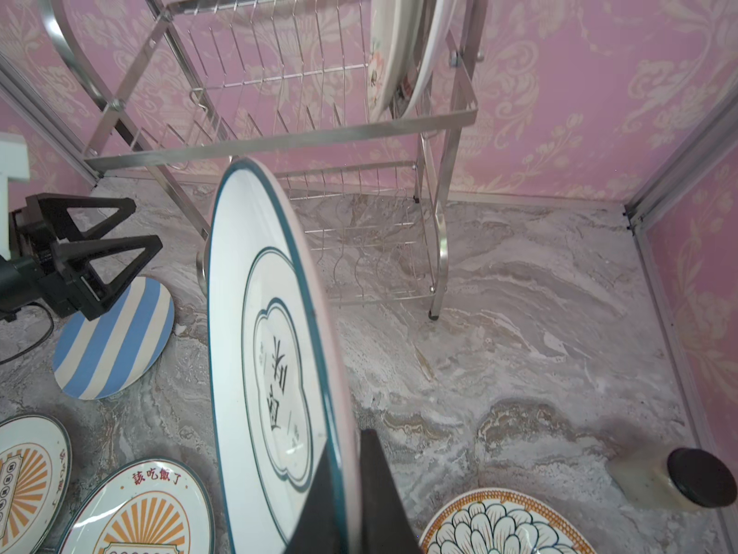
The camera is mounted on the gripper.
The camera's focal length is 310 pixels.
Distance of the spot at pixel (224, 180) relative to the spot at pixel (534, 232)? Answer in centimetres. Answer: 54.5 centimetres.
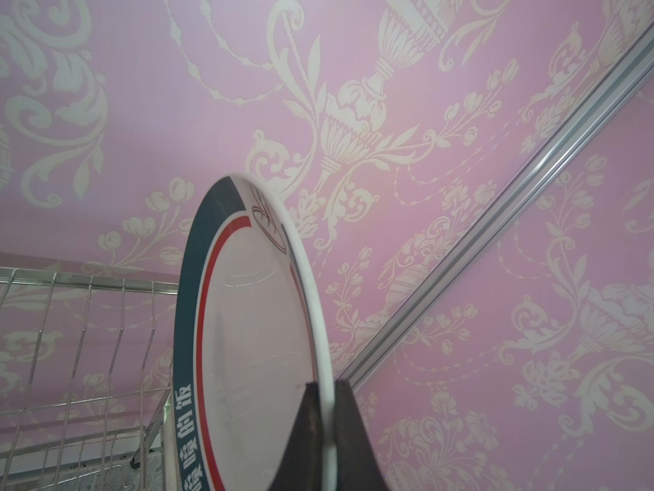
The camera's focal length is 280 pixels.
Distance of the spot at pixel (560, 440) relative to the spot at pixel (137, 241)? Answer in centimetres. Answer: 57.2 centimetres.
